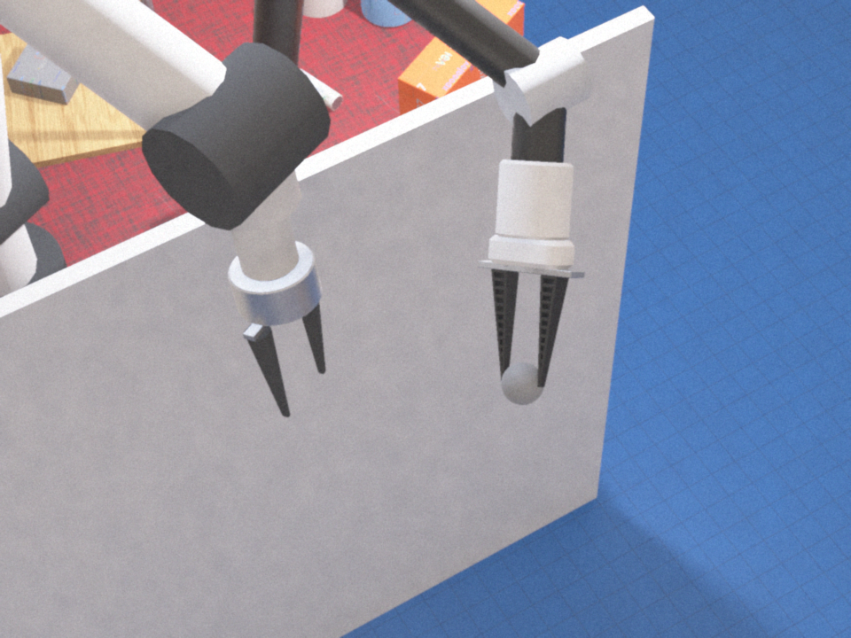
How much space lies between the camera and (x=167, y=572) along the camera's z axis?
2.05 metres

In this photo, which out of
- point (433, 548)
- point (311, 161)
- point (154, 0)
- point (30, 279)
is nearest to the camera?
point (311, 161)

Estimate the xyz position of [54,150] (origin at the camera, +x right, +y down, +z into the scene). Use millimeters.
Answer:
(-449, -204, 2024)

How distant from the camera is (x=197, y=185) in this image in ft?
4.57

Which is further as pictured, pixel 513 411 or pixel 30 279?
pixel 513 411

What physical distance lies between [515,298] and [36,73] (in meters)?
0.80

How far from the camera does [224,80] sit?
1.38 metres

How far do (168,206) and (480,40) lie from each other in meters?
0.62

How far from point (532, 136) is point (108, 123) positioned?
728 millimetres

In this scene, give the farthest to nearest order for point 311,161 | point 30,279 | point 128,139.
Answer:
point 128,139 → point 30,279 → point 311,161

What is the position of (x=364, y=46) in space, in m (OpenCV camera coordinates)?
(-0.077, -0.346, 2.123)

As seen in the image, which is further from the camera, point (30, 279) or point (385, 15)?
point (385, 15)

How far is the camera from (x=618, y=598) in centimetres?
248.2

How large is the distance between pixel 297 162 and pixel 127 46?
0.17m

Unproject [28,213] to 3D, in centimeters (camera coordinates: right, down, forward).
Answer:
(-42.7, -11.3, 180.0)

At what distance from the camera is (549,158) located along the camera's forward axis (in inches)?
59.48

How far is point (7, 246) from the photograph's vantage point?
181.6 centimetres

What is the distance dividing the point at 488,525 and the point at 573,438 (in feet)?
0.62

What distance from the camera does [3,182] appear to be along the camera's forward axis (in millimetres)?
1726

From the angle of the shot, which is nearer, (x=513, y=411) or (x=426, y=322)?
(x=426, y=322)

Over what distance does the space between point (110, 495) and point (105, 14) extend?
0.67m

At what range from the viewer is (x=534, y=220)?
1504mm

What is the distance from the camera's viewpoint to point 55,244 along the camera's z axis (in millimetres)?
1912
